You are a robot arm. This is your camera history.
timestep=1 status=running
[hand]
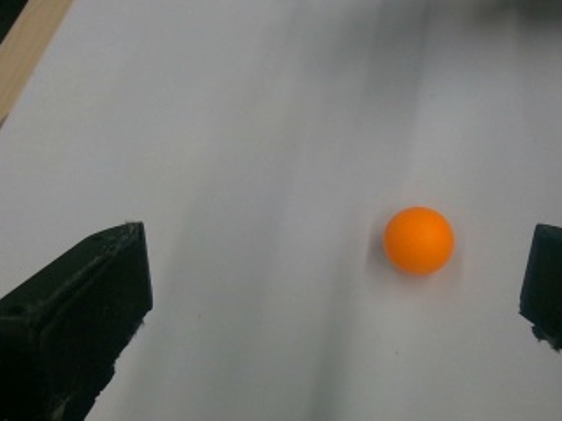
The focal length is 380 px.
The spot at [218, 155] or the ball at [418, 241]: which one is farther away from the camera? the spot at [218, 155]
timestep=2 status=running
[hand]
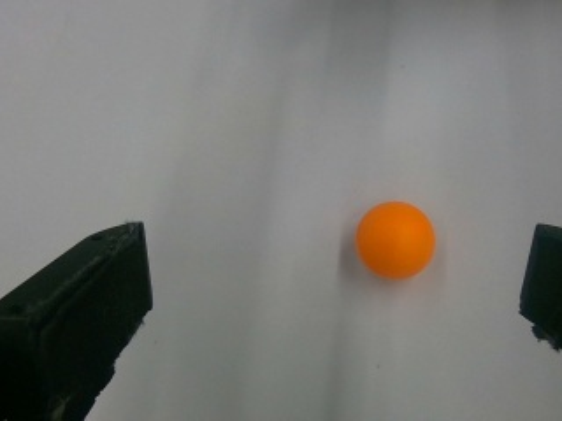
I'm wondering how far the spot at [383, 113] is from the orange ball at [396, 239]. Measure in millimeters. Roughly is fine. ~98 mm
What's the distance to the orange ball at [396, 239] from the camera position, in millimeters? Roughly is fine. ~183 mm
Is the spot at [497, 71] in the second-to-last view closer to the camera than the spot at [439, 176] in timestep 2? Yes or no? no
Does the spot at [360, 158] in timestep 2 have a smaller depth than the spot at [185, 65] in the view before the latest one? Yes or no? yes
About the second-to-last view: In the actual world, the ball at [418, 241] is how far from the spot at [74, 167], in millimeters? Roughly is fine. ~284 mm
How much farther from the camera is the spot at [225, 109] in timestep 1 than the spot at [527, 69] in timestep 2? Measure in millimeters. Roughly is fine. 90 mm
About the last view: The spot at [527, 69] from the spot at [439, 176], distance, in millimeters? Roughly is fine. ~93 mm
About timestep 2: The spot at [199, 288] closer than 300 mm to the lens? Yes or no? yes
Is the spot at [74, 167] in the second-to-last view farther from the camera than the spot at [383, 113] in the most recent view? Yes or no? yes
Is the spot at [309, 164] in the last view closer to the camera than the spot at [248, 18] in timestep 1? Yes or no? yes
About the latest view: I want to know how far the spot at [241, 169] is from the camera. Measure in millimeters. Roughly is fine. ~252 mm
